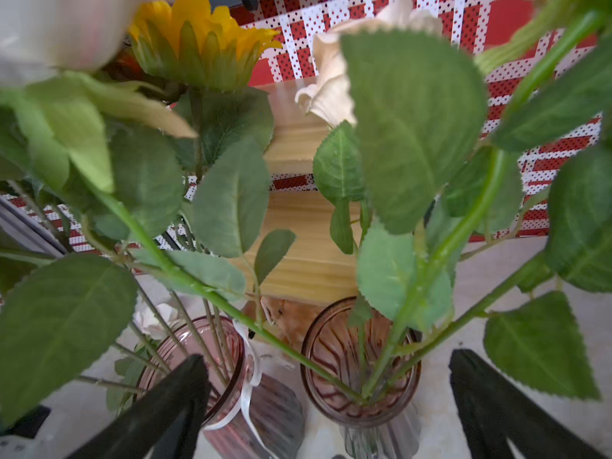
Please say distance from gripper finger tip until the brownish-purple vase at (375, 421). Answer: 116 mm
